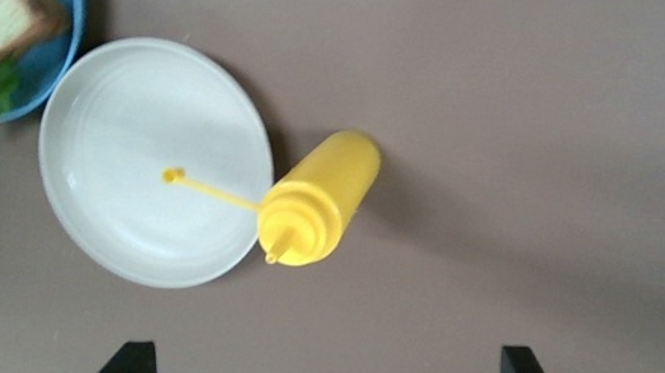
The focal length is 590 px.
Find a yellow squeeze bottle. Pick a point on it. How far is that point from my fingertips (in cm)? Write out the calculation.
Where the fingertips would meet: pixel (333, 358), depth ≈ 16.4 cm
Yellow squeeze bottle: pixel (305, 214), depth ≈ 30.7 cm
Forward = object depth - fingertip depth = 30.7 - 16.4 = 14.3 cm
Right of the fingertips ≈ -2.4 cm
Down from the fingertips ≈ -2.3 cm
Distance = sqrt(forward^2 + right^2 + down^2) = sqrt(14.3^2 + (-2.4)^2 + (-2.3)^2) = 14.7 cm
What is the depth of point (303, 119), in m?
0.45
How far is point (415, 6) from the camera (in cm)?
41.4
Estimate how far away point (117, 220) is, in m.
0.49
